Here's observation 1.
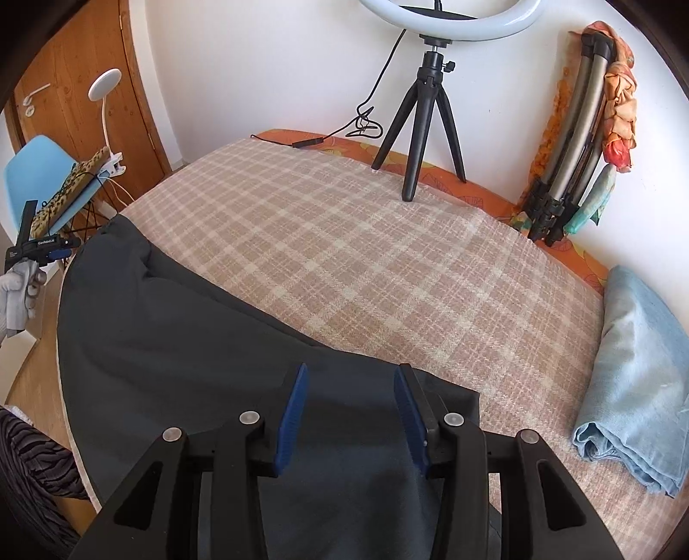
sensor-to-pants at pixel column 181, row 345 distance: 19.2 cm.
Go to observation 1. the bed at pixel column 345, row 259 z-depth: 25.8 cm.
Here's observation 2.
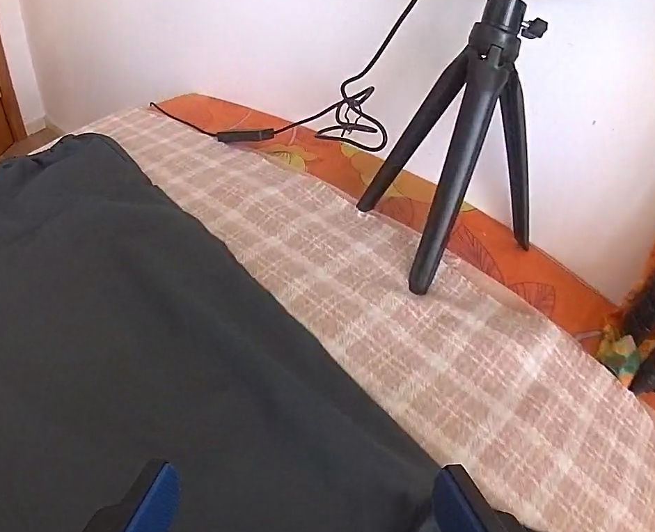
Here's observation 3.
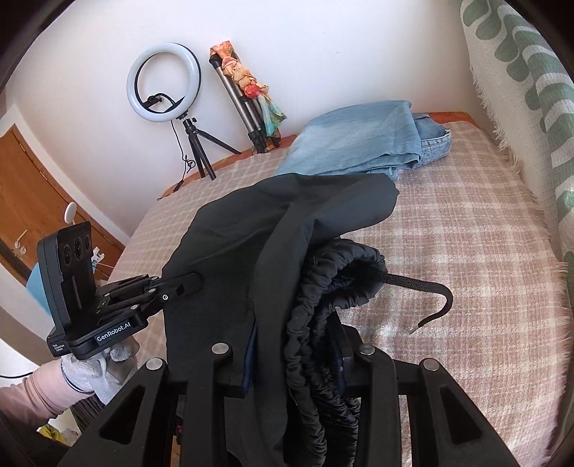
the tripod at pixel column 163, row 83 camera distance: 44.0 cm.
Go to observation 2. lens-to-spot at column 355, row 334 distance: 24.9 cm.
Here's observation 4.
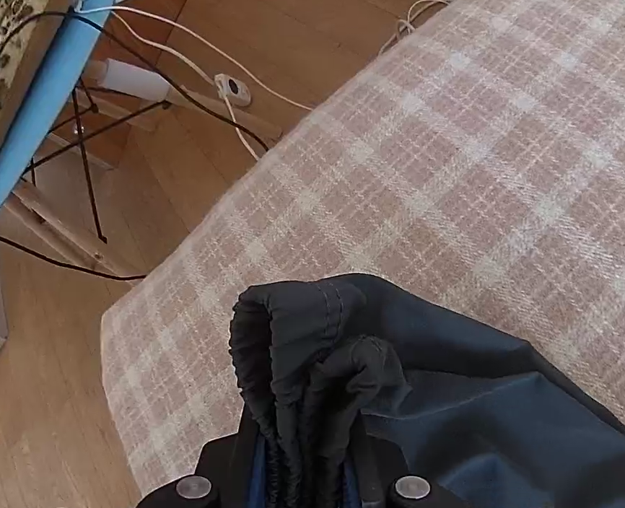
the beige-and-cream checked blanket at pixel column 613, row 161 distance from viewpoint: 16.6 cm.
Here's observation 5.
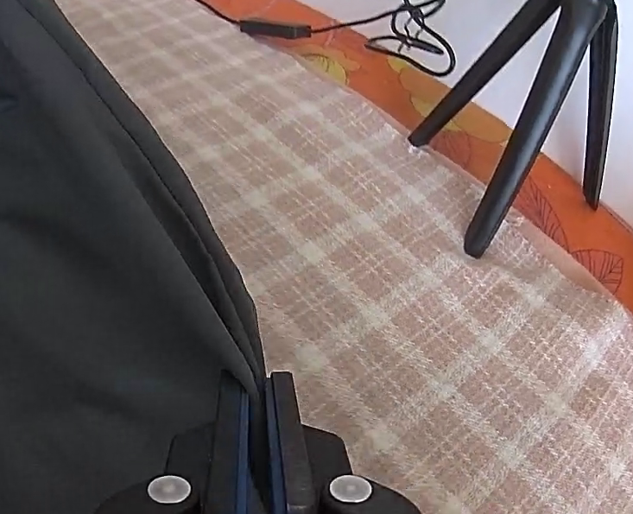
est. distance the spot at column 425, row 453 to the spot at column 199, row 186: 19.0 cm.
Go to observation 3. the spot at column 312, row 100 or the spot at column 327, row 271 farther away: The spot at column 312, row 100.
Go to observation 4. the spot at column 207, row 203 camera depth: 76.7 cm.
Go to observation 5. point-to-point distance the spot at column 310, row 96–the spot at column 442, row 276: 16.5 cm.
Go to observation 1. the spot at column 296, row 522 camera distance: 11.9 cm.
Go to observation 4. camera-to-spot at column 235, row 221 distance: 25.8 cm.
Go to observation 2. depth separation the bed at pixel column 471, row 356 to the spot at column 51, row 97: 96.4 cm.
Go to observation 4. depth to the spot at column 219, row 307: 24.1 cm.
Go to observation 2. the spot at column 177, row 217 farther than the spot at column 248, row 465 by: 13.2 cm.
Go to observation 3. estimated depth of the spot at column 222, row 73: 37.2 cm.
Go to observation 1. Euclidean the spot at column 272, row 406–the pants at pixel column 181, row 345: 16.1 cm.
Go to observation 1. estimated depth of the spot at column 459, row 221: 28.0 cm.
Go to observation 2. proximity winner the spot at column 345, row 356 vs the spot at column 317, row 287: The spot at column 345, row 356.
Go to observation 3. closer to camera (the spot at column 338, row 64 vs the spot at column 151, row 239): The spot at column 338, row 64.
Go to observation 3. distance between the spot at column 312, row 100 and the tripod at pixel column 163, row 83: 45.6 cm.
